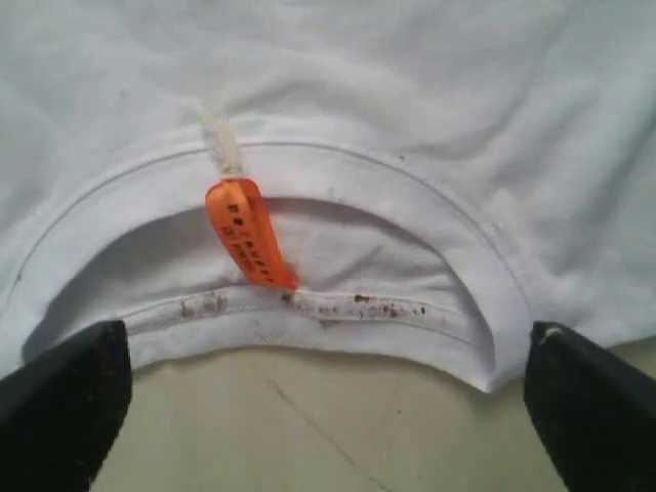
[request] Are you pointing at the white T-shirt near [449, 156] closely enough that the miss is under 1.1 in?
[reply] no
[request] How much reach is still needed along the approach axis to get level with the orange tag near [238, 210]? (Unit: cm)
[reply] roughly 4.3 cm
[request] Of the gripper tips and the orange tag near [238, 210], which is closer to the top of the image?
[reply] the orange tag near [238, 210]
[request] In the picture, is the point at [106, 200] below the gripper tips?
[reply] no
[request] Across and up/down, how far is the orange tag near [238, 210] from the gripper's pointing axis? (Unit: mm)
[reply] 28 mm left, 22 mm up
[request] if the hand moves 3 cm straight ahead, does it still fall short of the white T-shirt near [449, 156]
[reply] yes
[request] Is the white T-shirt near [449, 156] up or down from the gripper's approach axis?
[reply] up
